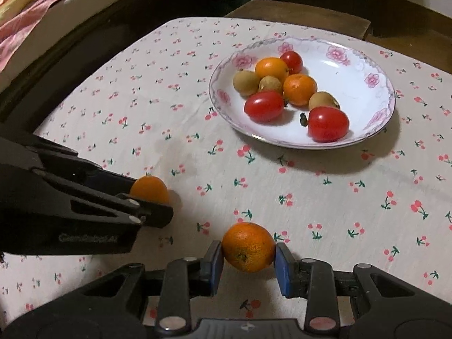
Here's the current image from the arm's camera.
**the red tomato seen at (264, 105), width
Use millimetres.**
36 mm.

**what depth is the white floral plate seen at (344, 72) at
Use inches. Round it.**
10 in.

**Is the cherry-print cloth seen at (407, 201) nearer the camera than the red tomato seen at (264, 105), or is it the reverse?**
The cherry-print cloth.

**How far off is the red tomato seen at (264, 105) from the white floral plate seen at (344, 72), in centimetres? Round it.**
12 cm.

